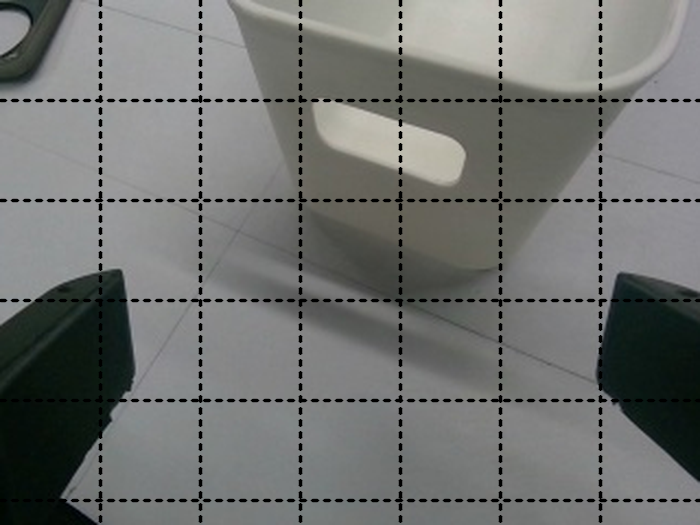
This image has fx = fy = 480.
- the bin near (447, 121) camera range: 10.8cm
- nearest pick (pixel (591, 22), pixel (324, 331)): pixel (324, 331)
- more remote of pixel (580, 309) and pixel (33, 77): pixel (33, 77)
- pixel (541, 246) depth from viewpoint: 18.5cm
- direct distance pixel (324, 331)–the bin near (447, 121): 8.9cm
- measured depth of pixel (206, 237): 18.7cm
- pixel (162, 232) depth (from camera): 18.9cm
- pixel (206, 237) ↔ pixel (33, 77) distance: 13.9cm
